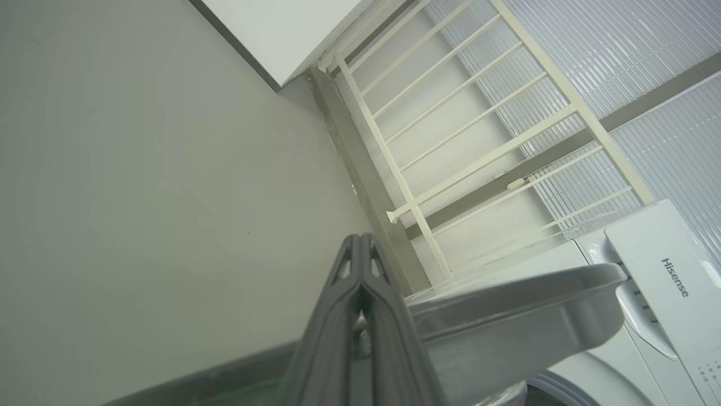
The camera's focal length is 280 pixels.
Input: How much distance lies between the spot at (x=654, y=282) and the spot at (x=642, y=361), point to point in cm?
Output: 11.0 centimeters
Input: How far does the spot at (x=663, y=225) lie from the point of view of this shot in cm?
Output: 36.0 centimeters
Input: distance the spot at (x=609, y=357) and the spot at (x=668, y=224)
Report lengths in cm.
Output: 20.3 centimeters
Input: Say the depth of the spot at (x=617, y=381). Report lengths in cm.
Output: 36.3 centimeters
